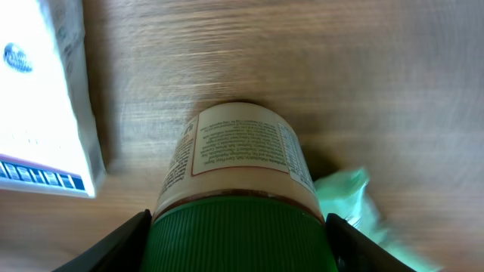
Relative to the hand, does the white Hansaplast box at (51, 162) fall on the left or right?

left

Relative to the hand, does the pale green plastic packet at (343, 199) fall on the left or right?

right

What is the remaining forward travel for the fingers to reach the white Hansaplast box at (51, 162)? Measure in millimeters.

33

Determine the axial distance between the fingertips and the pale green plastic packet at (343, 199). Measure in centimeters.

2.6

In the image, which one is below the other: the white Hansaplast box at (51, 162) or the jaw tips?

the jaw tips

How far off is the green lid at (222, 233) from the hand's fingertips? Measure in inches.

1.4

